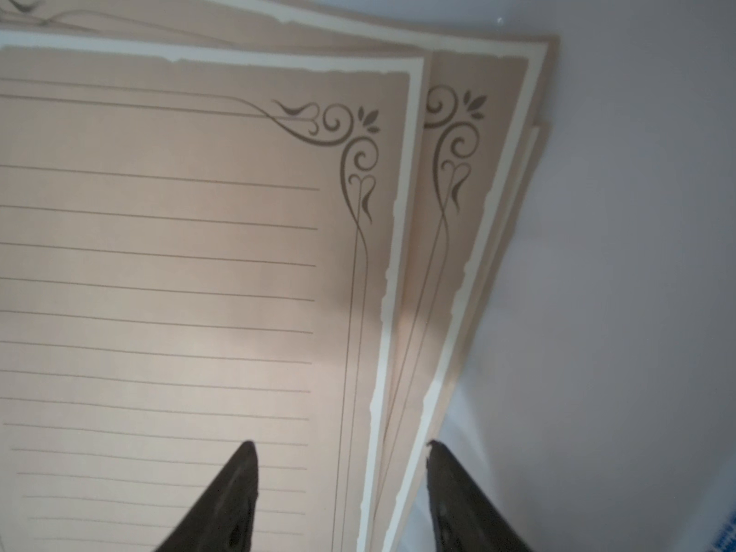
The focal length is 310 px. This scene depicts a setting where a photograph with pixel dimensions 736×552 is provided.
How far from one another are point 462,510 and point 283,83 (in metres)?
0.113

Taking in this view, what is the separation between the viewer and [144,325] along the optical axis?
0.352 ft

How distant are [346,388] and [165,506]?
101mm

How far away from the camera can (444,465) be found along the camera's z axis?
0.274 ft

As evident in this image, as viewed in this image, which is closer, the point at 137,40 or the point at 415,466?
the point at 137,40

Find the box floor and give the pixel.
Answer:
(625, 286)

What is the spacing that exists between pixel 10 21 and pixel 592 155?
174mm

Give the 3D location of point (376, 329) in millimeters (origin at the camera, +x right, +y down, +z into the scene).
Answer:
(2, 18, 115)

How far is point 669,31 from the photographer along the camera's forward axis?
0.095 meters

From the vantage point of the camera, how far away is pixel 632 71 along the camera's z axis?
0.097 meters

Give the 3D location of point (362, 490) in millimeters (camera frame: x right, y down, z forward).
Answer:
(-3, 88, 136)

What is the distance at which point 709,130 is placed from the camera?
0.104m

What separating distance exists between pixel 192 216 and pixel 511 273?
11.0cm

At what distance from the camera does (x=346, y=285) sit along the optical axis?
4.31 inches

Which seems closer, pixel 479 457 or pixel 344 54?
pixel 344 54

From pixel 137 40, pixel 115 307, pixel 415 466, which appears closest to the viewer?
pixel 137 40

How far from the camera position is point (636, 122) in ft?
0.331

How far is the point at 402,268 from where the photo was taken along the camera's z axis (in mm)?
109

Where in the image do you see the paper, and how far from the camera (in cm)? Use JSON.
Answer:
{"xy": [149, 286], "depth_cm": 10.3}
